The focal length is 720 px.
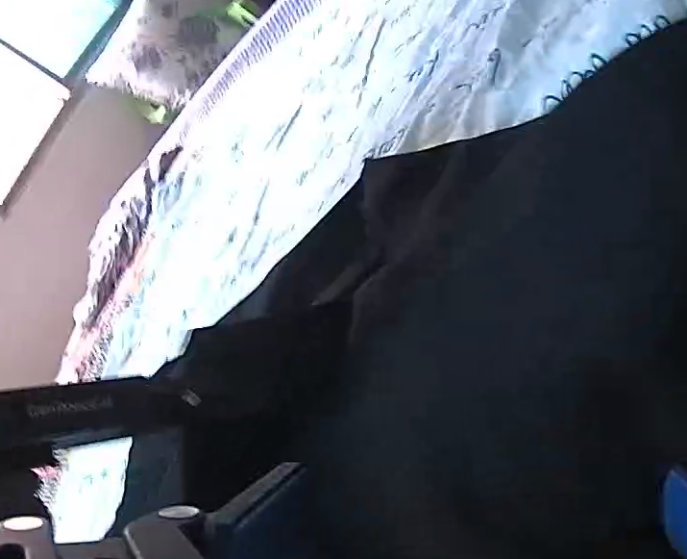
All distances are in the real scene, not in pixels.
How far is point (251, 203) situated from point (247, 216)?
19mm

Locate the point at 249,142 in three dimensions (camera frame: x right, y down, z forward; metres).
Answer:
(-0.114, -0.160, 0.834)

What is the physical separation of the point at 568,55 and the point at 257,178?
440 millimetres

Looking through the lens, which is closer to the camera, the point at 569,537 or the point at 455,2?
the point at 569,537

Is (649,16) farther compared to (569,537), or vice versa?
(649,16)

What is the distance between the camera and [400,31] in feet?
1.789

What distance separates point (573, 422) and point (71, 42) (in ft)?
9.520

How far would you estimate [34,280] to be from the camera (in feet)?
7.627

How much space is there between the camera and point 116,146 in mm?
2589

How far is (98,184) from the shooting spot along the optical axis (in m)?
2.524

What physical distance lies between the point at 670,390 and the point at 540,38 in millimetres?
229

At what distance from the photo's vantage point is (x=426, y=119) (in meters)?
0.389

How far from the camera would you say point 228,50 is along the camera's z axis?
250.2 cm

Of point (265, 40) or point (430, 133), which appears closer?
point (430, 133)

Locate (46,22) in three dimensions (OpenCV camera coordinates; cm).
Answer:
(-123.9, -102.0, 259.5)

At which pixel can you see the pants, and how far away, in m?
[631,269], 0.167 m

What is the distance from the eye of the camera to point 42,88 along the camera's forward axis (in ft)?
8.257

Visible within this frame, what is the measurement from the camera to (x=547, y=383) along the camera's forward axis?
175 mm
